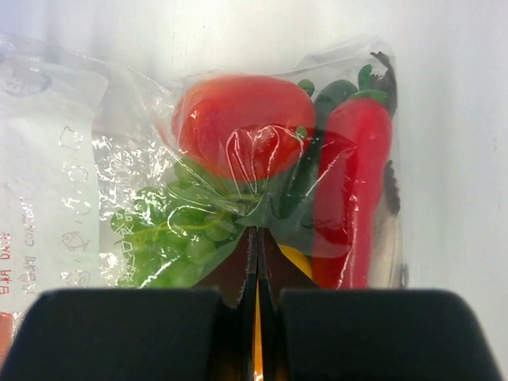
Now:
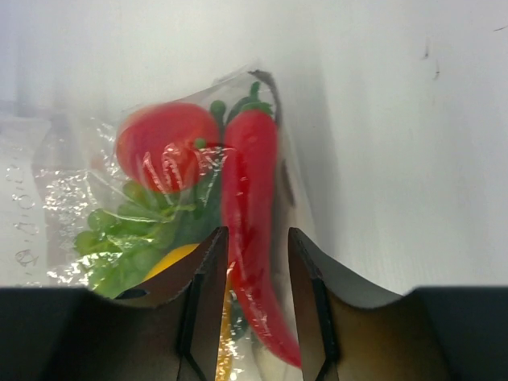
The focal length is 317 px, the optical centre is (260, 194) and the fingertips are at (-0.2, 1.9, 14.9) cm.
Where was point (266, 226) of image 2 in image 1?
[371, 237]
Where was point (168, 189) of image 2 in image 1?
[256, 178]
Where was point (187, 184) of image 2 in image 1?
[277, 177]
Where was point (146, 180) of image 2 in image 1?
[229, 166]
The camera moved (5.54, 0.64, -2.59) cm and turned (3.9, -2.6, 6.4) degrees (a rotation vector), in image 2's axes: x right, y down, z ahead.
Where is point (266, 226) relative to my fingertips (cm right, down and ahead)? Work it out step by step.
Same point in image 1: (371, 237)
Lens distortion: small
Corrected for the turn = (371, 237) rotated by (-3.9, 2.6, -6.4) degrees = (394, 246)
Shift in x = 394 - 266 = 128 px
Pixels from centre = 394 - 260 = 134 px
Depth = (focal length * move right - pixels from centre * move ahead) / shift = (317 * 5.54 - 134 * (-2.59)) / 128 = (1756.18 - (-347.06)) / 128 = 2103.24 / 128 = 16.4 cm
Right of the camera = (x - centre x) * depth / focal length = (266 - 260) * 16.4 / 317 = 0.3 cm
Down from the camera = (y - centre y) * depth / focal length = (226 - 194) * 16.4 / 317 = 1.7 cm
Offset = (right, down, depth) - fingertips = (0.3, 1.7, 16.4) - (-0.2, 1.9, 14.9) = (0.5, -0.2, 1.5) cm
Between the fingers? maybe
